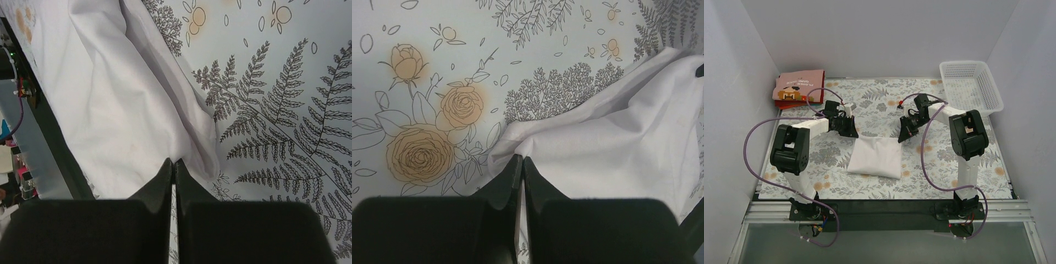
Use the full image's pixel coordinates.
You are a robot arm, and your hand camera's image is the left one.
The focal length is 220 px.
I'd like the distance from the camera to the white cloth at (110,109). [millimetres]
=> 194 millimetres.
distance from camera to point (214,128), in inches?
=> 6.0 inches.
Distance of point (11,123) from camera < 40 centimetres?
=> Nope.
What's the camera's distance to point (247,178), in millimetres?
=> 145 millimetres.
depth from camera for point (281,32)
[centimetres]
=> 10.7 centimetres.
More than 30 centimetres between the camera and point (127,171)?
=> Nope.
